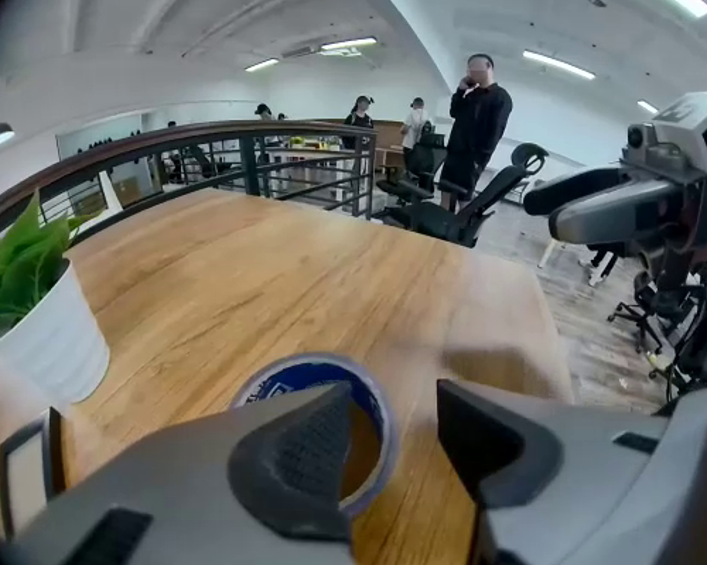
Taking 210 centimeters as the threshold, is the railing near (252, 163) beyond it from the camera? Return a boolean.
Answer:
False
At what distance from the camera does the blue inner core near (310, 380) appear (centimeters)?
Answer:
It's about 12.9 centimeters away.
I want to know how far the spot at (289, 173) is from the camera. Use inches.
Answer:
I'd estimate 98.8 inches.
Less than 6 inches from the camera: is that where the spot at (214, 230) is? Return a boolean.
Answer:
False
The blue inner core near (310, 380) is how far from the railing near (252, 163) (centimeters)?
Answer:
Straight line: 107.1 centimeters.
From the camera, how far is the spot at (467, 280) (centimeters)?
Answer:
Approximately 27.4 centimeters.
